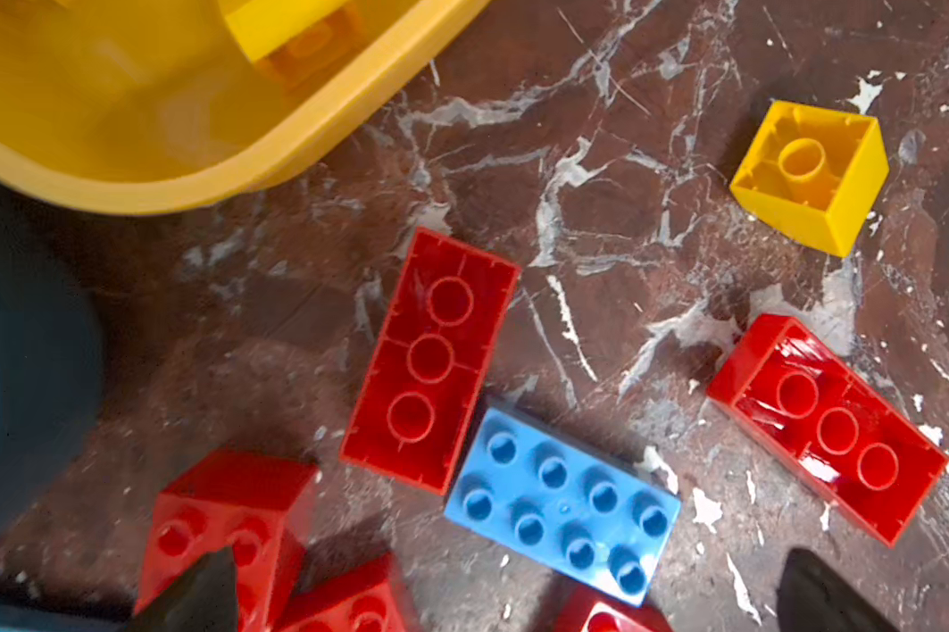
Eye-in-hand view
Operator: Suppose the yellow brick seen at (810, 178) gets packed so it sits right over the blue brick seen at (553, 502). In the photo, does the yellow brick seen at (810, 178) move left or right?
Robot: Left.
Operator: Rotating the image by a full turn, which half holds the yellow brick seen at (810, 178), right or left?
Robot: Right.
